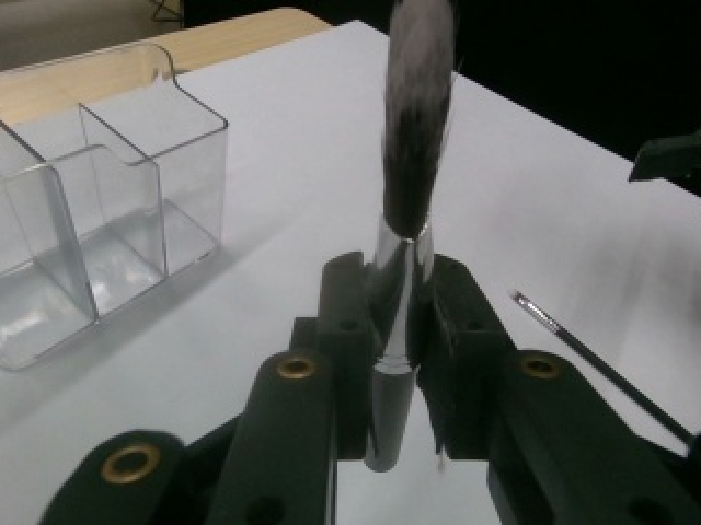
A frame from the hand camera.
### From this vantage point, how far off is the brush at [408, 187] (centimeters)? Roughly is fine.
Maybe 7 centimeters.

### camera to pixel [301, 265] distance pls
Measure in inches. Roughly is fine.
Depth: 12 inches.

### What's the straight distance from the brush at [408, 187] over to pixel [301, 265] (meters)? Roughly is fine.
Around 0.23 meters.

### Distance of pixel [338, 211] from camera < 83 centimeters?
Yep.

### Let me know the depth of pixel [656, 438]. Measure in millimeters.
Approximately 267 millimeters.

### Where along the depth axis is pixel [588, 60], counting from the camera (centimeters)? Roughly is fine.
The depth is 83 centimeters.

